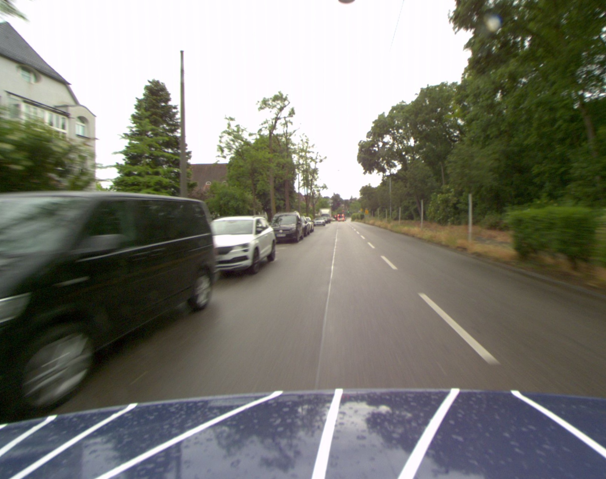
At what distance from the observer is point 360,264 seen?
11116 mm

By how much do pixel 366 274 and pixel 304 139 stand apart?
51823mm

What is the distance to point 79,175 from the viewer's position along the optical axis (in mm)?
12091

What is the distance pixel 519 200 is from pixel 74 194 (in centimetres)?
2505

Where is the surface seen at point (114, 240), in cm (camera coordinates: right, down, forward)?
(-212, -1, 422)

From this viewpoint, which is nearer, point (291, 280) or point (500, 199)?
point (291, 280)

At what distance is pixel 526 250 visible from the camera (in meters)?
8.68

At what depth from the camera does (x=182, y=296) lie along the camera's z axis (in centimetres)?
546

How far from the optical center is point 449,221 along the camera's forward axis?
32.8 metres

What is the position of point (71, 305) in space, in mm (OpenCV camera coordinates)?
(-2051, 582, 3410)

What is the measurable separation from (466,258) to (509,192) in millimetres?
14554

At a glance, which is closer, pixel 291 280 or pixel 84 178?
pixel 291 280

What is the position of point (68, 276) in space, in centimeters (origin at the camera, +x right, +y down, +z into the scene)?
(-204, 31, 334)

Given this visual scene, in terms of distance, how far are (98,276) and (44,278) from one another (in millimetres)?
520

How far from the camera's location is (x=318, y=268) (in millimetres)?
10918

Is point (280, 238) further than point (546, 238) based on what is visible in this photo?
Yes

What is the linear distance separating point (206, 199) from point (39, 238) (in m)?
32.5

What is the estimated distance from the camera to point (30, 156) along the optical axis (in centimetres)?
995

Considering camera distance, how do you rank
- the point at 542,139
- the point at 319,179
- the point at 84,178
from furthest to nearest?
1. the point at 319,179
2. the point at 542,139
3. the point at 84,178

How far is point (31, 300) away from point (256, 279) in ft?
21.4

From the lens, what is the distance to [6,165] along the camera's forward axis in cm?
992

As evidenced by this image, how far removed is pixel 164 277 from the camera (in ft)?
16.6

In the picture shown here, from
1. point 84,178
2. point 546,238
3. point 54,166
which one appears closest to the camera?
point 546,238
